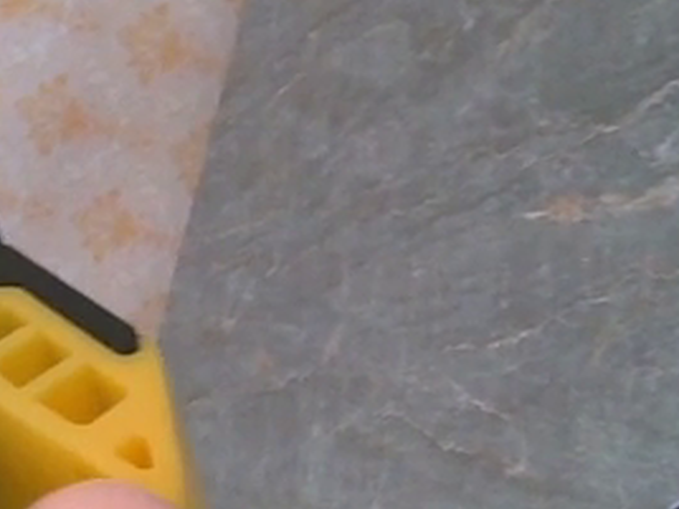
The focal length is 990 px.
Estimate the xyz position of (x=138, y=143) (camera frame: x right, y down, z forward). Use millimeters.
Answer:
(-159, -86, 781)

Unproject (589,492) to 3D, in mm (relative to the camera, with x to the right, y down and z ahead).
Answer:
(88, 84, 349)

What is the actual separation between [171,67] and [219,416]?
0.305 metres

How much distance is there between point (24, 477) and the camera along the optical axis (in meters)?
0.143

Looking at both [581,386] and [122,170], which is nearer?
[581,386]

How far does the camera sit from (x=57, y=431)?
136 millimetres

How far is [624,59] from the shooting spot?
1.274 feet

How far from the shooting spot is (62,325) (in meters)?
0.153

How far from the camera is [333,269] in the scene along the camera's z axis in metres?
0.534

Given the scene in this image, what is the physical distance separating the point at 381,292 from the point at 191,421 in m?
0.216

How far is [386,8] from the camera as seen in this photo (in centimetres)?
54.9

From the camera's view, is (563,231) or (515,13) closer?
(563,231)

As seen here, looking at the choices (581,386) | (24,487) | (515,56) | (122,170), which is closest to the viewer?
(24,487)

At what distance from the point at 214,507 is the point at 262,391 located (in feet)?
0.274

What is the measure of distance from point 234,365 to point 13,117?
0.275 meters

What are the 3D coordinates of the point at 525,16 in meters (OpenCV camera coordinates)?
(0.079, -0.100, 0.444)

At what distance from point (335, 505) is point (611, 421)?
176 mm

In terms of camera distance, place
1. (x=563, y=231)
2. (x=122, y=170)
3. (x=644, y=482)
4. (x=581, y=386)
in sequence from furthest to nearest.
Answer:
(x=122, y=170) > (x=563, y=231) > (x=581, y=386) > (x=644, y=482)

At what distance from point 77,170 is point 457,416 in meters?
0.446

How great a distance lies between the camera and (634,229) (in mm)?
363

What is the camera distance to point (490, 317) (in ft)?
1.369

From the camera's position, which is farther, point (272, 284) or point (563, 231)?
point (272, 284)

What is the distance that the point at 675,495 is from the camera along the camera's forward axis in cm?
32.0
